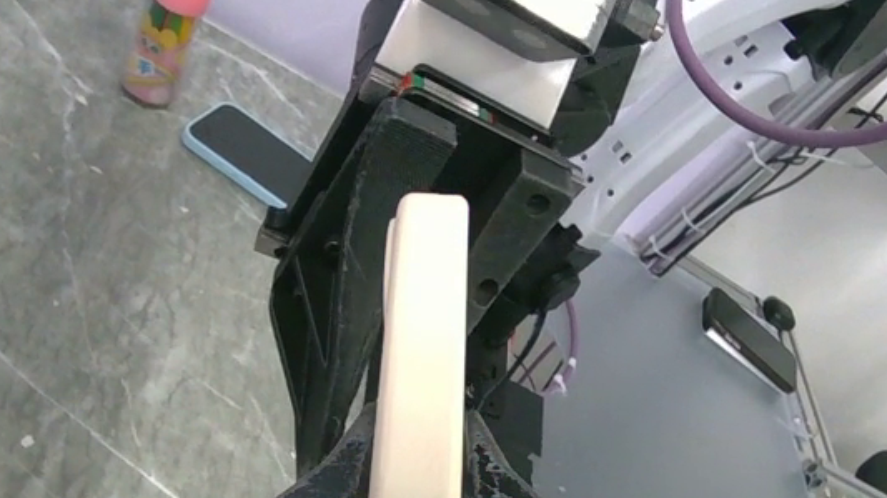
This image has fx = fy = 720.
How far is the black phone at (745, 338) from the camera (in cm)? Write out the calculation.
True size ≈ 15.7 cm
Edge pixels: (704, 304), (795, 379)
Size in the image = √((795 - 704)² + (379 - 304)²) = 118 px
Depth = focal length · true size / size in the image = 720 · 15.7 / 118 = 95.8 cm
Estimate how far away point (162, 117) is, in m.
0.600
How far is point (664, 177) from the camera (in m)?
0.520
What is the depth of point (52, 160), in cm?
51.4
